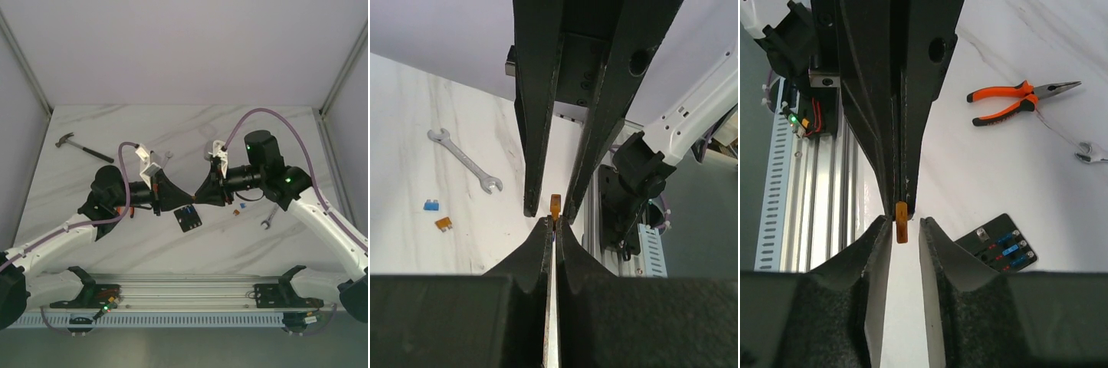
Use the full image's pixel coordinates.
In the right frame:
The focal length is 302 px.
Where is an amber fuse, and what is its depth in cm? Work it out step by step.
Location: (902, 221)
Endpoints: (901, 201), (901, 243)
Size in pixels = 243 - 201 = 42 px
Real size ~ 2.2 cm
Distance from the camera = focal length * real size / size in pixels = 302 * 2.2 / 42 = 15.8 cm
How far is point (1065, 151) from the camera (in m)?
0.41
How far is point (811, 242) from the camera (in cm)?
43.6
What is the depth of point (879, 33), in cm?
12.5
